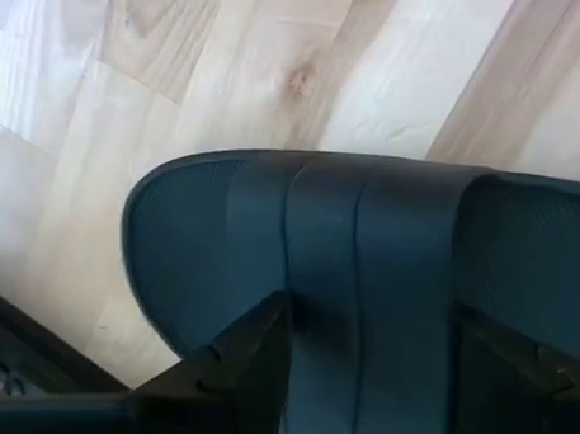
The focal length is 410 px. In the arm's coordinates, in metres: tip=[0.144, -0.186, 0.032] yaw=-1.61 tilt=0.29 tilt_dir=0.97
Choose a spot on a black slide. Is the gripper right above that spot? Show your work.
Black slide: at (414, 267)
Where the gripper would land: (353, 304)
Gap right in the picture ≈ 0.014 m
Gap up in the picture ≈ 0.014 m
Picture right, in the arm's axes = (cos(yaw), sin(yaw)) = (cos(-1.61), sin(-1.61)) = (-0.039, -0.999)
Picture up, in the arm's axes = (-sin(yaw), cos(yaw)) = (0.999, -0.039)
Move = gap right * picture right + gap up * picture up = 0.014 * (-0.039, -0.999) + 0.014 * (0.999, -0.039) = (0.013, -0.015) m
New position = tip + move = (0.144, -0.186) + (0.013, -0.015) = (0.157, -0.201) m
Length of the move = sqrt(0.013^2 + (-0.015)^2) = 0.01985 m
Lined up (within 0.02 m)? 0.01985 < 0.02, so yes
